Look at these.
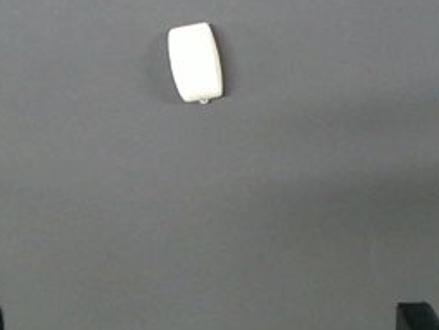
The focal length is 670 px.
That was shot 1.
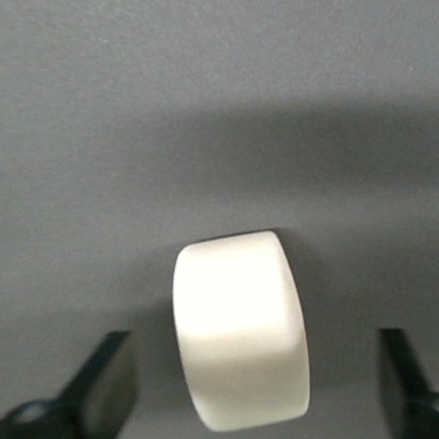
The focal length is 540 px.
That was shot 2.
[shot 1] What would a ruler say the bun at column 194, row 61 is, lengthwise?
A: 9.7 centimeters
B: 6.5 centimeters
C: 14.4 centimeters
B: 6.5 centimeters

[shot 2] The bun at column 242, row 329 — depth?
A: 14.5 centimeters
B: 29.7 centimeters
A: 14.5 centimeters

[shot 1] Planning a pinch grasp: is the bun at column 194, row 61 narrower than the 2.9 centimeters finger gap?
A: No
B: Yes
A: No

